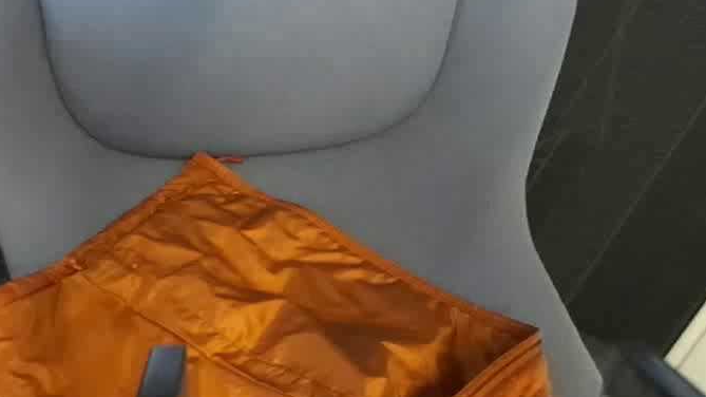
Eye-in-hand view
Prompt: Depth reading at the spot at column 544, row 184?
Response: In camera coordinates, the spot at column 544, row 184 has a depth of 62.4in.

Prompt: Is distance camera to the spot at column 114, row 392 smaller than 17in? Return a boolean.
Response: false

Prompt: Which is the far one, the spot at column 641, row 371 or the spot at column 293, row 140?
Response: When the spot at column 641, row 371 and the spot at column 293, row 140 are compared by camera distance, the farther is the spot at column 293, row 140.

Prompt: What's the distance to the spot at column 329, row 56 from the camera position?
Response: Measured from the camera, the spot at column 329, row 56 is 32.9in away.

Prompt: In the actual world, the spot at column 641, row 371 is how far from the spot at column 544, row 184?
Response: Taking depth into account, the spot at column 641, row 371 and the spot at column 544, row 184 are 57.8in apart.

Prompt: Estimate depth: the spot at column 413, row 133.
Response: Measured from the camera, the spot at column 413, row 133 is 35.6in away.

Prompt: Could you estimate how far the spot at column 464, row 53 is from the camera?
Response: The camera sees the spot at column 464, row 53 at a depth of 34.6in.

